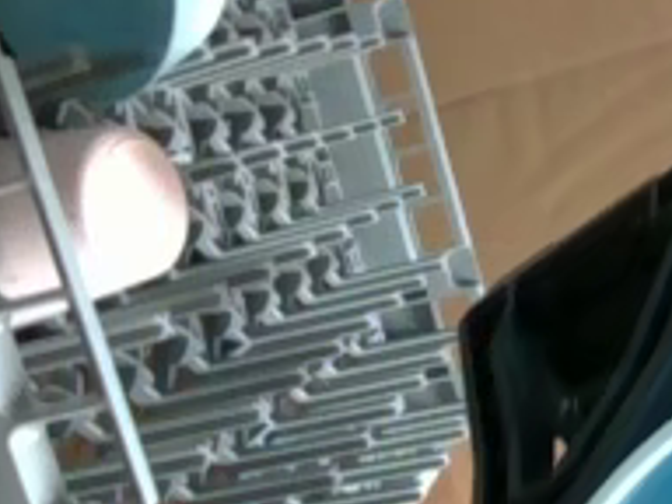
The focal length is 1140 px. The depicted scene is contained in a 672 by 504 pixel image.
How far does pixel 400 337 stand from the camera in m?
0.839

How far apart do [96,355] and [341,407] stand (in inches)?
12.76

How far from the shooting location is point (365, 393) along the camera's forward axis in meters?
0.728

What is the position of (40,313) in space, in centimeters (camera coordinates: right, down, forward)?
(-9.8, 2.1, 40.5)

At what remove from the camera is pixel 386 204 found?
2.735 ft

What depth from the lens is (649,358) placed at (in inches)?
5.75

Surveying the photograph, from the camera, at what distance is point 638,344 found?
0.149 metres

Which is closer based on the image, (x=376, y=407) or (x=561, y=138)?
(x=376, y=407)

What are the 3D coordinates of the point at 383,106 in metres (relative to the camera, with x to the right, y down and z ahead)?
(0.038, -0.106, 0.845)

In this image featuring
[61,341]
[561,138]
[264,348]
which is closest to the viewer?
[61,341]

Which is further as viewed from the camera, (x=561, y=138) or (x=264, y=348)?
(x=561, y=138)

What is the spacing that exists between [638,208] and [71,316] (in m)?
0.270

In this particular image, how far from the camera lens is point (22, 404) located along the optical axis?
412 mm

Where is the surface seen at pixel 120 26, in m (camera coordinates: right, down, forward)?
(-0.083, -0.090, 0.474)

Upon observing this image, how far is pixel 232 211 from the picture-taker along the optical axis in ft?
2.262

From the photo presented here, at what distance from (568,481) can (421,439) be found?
60.4cm

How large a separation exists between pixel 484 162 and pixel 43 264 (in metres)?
0.579

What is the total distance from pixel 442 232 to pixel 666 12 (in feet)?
0.797

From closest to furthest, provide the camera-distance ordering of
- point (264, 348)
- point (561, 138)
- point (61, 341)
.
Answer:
1. point (61, 341)
2. point (264, 348)
3. point (561, 138)

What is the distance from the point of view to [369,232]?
848mm

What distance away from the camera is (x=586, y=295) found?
0.180m

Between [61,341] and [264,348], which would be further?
[264,348]

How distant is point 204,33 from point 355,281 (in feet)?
1.156
